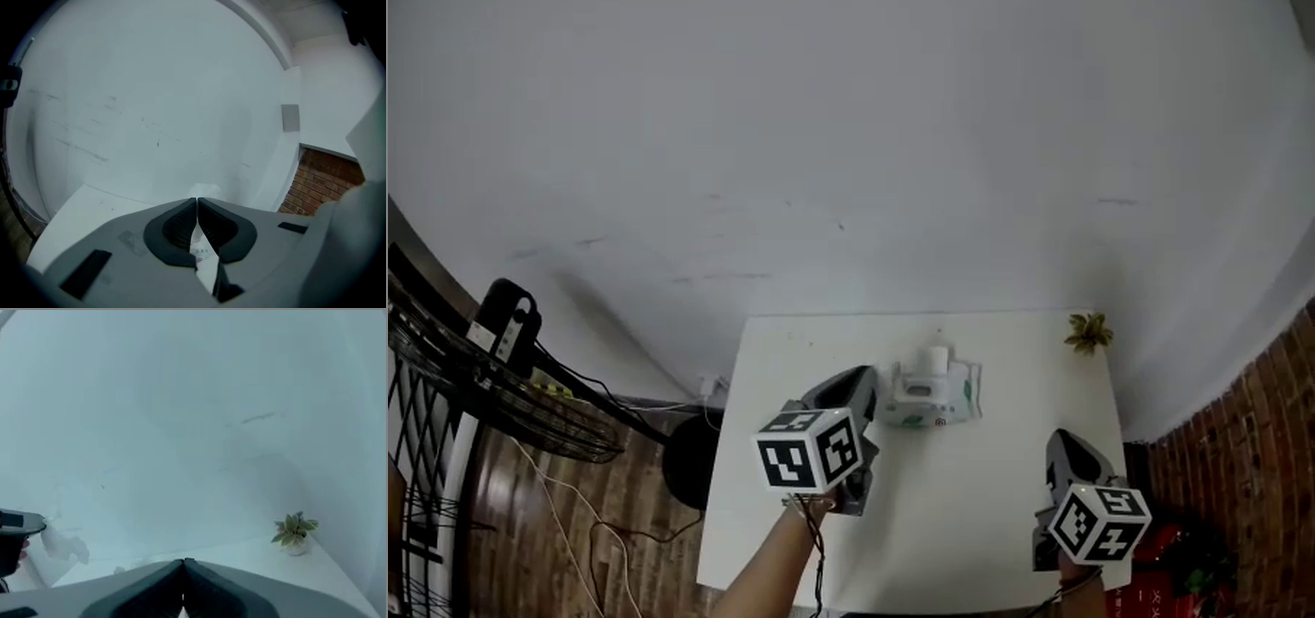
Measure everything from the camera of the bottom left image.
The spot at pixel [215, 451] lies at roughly 39.8 centimetres from the camera.
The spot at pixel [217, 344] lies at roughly 36.7 centimetres from the camera.
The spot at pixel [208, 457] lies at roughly 40.2 centimetres from the camera.
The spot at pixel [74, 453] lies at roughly 45.0 centimetres from the camera.
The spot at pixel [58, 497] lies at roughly 48.1 centimetres from the camera.
